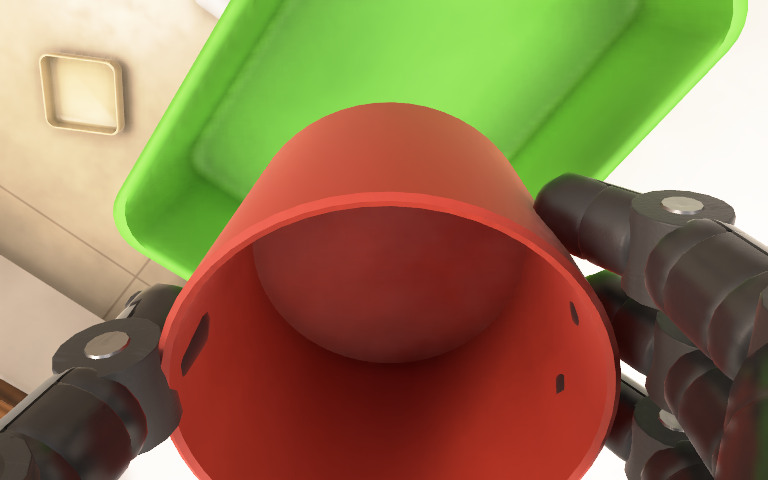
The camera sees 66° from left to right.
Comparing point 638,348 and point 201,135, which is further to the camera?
point 201,135

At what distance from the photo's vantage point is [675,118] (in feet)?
1.218

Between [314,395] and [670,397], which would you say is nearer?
[670,397]

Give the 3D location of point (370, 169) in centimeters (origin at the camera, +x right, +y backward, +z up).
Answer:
(-0.2, -10.8, 1.3)

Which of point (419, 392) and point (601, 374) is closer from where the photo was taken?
point (601, 374)

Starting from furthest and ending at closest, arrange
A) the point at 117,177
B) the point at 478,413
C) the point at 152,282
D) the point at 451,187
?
1. the point at 152,282
2. the point at 117,177
3. the point at 478,413
4. the point at 451,187

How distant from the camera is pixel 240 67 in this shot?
350 millimetres

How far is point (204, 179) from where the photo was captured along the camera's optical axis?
38.0 centimetres

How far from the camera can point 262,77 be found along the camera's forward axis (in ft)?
1.174

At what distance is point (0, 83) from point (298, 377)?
125.5 centimetres

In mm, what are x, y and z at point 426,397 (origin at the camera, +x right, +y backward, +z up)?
(13, -177, -47)

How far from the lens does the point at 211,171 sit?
384mm

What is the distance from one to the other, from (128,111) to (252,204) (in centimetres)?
117.7

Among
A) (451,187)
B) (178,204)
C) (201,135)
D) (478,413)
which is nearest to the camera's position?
(451,187)

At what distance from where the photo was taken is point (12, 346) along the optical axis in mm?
1081

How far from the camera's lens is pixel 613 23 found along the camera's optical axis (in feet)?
1.120

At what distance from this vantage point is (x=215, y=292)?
14.0 centimetres

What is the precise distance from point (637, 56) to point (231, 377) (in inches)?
10.40

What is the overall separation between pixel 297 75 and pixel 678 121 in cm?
23.9

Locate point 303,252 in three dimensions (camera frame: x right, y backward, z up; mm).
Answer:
(-24, -176, -4)

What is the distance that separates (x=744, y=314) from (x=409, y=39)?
0.986 feet

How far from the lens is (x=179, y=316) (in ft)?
0.352

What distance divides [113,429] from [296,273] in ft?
0.278
